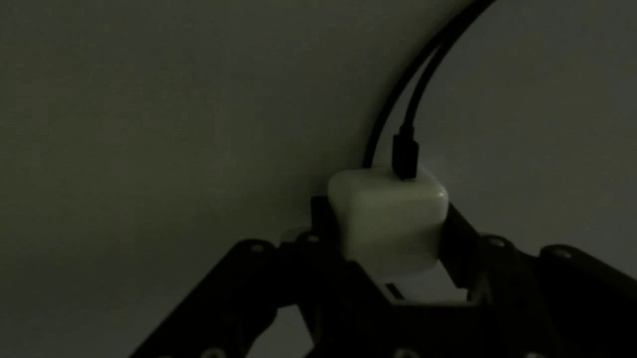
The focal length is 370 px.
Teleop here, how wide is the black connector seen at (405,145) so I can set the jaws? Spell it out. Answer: one centimetre
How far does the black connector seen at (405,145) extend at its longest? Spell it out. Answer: two centimetres
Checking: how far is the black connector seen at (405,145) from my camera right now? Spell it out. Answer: fourteen centimetres
